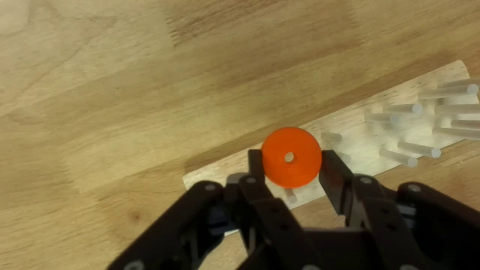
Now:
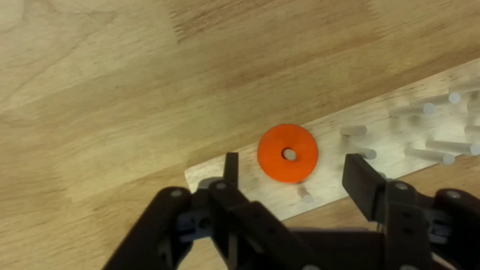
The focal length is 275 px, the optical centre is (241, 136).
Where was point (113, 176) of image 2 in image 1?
[116, 169]
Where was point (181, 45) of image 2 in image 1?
[177, 49]
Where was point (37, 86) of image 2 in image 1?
[44, 86]
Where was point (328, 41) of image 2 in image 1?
[312, 47]
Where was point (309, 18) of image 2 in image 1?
[295, 26]
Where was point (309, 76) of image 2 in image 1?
[294, 79]
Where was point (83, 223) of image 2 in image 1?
[90, 211]
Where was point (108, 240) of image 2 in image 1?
[113, 227]
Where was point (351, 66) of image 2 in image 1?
[333, 70]
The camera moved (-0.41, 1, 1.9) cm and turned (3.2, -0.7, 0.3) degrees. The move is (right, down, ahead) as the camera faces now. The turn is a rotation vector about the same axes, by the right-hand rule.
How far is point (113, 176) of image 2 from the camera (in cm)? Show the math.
In image 1: (116, 169)
Lens distortion: small
Corrected for the turn = (116, 169) rotated by (-3.2, 0.7, -0.3) degrees = (119, 185)
Disparity in y = 185 − 176 = 9 px, too small to triangulate
Estimated depth ≈ 19.2 cm
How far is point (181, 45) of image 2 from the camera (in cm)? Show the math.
In image 1: (177, 49)
Lens distortion: small
Corrected for the turn = (177, 49) rotated by (-3.2, 0.7, -0.3) degrees = (181, 66)
Disparity in y = 66 − 45 = 21 px
Pixels from centre = 66 − 136 = -70 px
Depth = (focal length × move down − pixels from centre × move ahead) ÷ disparity = (275 × 1 − (-70) × 1.9) ÷ 21 = (275 − (-133)) ÷ 21 = 408 ÷ 21 = 19.4 cm
